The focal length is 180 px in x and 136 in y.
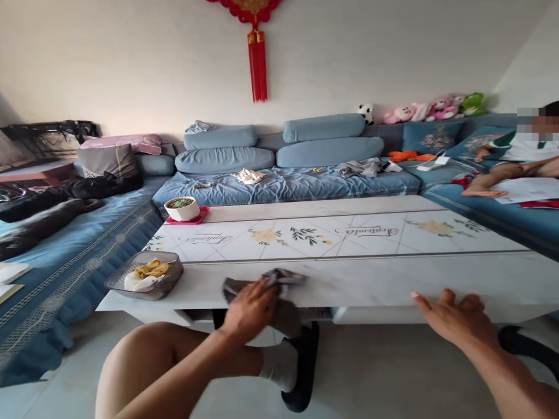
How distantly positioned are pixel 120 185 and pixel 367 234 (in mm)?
1660

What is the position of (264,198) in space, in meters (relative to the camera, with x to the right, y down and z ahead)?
(-0.109, -0.097, 1.207)

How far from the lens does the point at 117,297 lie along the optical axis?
410mm

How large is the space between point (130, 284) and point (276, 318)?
412 mm

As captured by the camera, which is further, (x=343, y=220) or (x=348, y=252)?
(x=343, y=220)

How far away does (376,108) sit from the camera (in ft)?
5.490

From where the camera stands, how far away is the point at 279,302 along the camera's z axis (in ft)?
1.424

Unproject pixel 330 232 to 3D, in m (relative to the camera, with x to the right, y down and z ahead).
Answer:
(0.180, 0.114, 0.720)

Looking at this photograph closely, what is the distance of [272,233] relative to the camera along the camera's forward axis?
70.2cm

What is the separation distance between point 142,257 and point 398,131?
2165 mm

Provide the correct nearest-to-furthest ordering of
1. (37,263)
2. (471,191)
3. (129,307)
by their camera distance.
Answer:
1. (129,307)
2. (37,263)
3. (471,191)

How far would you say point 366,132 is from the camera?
1.752 meters

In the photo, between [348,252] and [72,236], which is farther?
[72,236]

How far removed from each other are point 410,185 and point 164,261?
1506mm

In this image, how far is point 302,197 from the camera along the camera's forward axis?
48.49 inches

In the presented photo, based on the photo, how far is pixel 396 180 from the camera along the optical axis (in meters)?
1.332

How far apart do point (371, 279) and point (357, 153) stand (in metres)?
1.618

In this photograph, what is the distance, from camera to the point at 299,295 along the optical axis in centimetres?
45.6

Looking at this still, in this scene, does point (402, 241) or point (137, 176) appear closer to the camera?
point (402, 241)

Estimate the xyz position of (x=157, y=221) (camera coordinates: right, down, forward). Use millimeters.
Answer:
(-874, 112, 1161)

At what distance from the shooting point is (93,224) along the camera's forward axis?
82.4 centimetres

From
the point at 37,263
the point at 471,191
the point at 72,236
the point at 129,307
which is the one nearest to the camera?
the point at 129,307

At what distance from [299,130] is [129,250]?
1.672m
